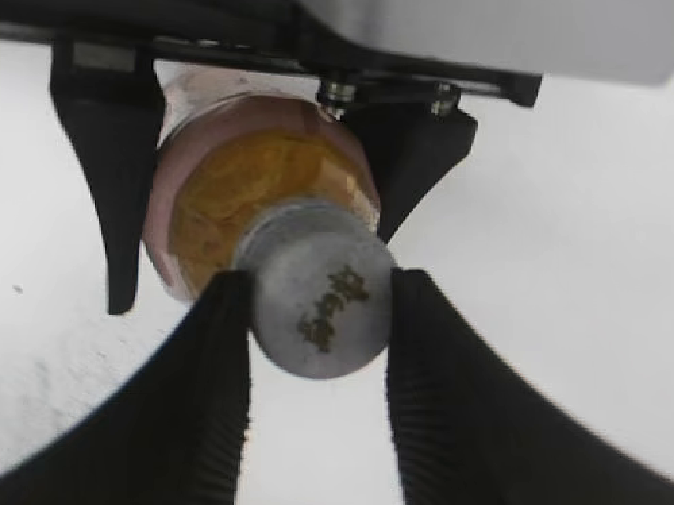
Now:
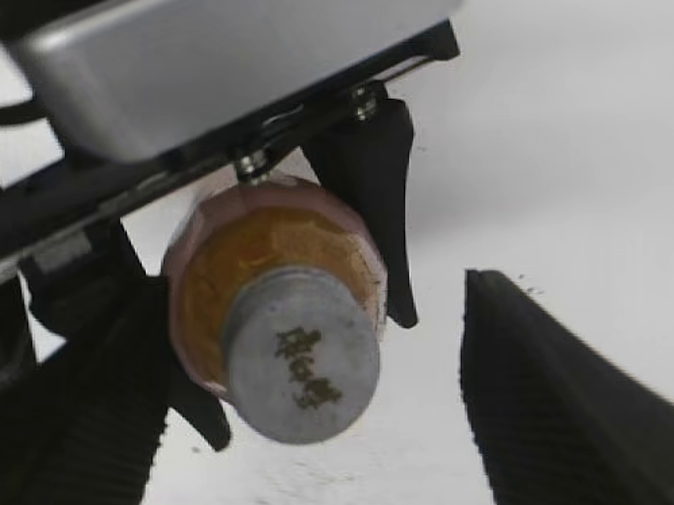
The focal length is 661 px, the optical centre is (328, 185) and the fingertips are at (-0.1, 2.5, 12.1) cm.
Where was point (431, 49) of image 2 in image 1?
[511, 88]
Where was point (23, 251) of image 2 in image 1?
[61, 30]
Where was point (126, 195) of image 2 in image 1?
[186, 43]
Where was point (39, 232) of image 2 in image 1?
[89, 24]
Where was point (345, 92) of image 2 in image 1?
[434, 81]
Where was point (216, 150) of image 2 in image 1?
[311, 59]
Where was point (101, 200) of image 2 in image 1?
[163, 34]
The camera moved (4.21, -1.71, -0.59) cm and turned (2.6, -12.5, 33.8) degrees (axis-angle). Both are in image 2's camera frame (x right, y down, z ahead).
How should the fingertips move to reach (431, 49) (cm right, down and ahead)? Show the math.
In image 1: (511, 88)
Lens distortion: small
With the camera's turn undone = (511, 88) rotated by (-2.6, 12.5, -33.8) degrees = (582, -23)
Disparity in x = 582 - 431 = 151 px
Pixels from centre = 582 - 328 = 254 px
Depth = (focal length × move right - pixels from centre × move ahead) / disparity = (661 × 4.21 - 254 × (-0.59)) / 151 = (2782.81 - (-149.86)) / 151 = 2932.67 / 151 = 19.4 cm
Right of the camera = (x - centre x) × depth / focal length = (431 - 328) × 19.4 / 661 = 3.0 cm
Down from the camera = (y - centre y) × depth / focal length = (49 - 185) × 19.4 / 661 = -4.0 cm
Offset = (right, down, depth) - fingertips = (3.0, -4.0, 19.4) - (-0.1, 2.5, 12.1) = (3.1, -6.5, 7.3) cm
If I closed now, would that point be between the fingertips? no
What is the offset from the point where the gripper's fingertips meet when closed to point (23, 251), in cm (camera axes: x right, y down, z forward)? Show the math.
In image 1: (61, 30)
Lens distortion: small
With the camera's turn undone = (61, 30) rotated by (-2.6, 12.5, -33.8) degrees = (182, 191)
Disparity in x = 182 - 23 = 159 px
Pixels from centre = 182 - 328 = -146 px
Depth = (focal length × move right - pixels from centre × move ahead) / disparity = (661 × 4.21 - (-146) × (-0.59)) / 159 = (2782.81 - 86.14) / 159 = 2696.67 / 159 = 17.0 cm
Right of the camera = (x - centre x) × depth / focal length = (23 - 328) × 17.0 / 661 = -7.8 cm
Down from the camera = (y - centre y) × depth / focal length = (251 - 185) × 17.0 / 661 = 1.7 cm
Offset = (right, down, depth) - fingertips = (-7.8, 1.7, 17.0) - (-0.1, 2.5, 12.1) = (-7.7, -0.8, 4.9) cm
If I closed now, would that point be between the fingertips? no
